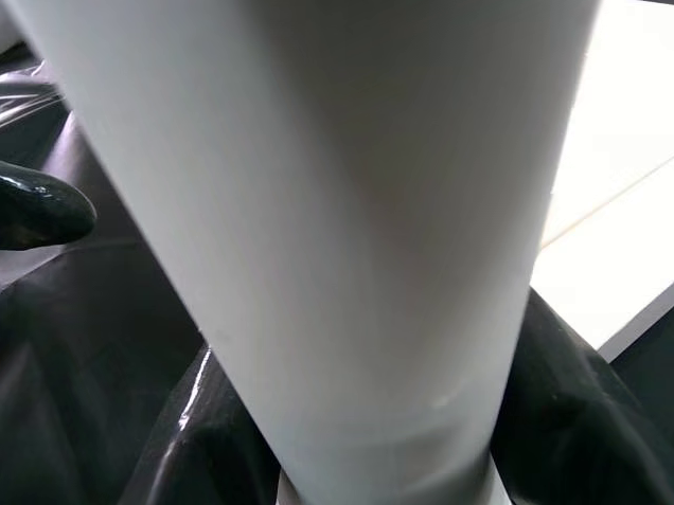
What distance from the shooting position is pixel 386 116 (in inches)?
1.71

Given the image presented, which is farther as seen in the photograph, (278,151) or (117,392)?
(117,392)

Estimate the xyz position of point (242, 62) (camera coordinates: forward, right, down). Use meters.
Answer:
(0.040, -0.009, -0.018)

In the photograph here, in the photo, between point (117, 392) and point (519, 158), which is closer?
point (519, 158)

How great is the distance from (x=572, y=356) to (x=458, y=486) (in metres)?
0.025

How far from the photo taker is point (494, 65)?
4.3cm

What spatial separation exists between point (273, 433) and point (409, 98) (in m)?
0.047

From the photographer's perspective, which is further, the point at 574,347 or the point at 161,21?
the point at 574,347

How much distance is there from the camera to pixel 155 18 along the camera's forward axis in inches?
1.52

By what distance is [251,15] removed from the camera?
3.8 centimetres

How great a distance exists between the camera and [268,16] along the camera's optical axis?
38 mm

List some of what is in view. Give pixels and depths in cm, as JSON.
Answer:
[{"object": "leg", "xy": [318, 212], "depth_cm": 4.8}]

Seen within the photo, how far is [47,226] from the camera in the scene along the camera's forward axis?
0.116m

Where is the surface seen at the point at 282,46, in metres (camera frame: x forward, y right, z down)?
(0.039, -0.005, -0.019)

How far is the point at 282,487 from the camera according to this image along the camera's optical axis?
0.065 metres

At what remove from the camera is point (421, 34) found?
4.0cm
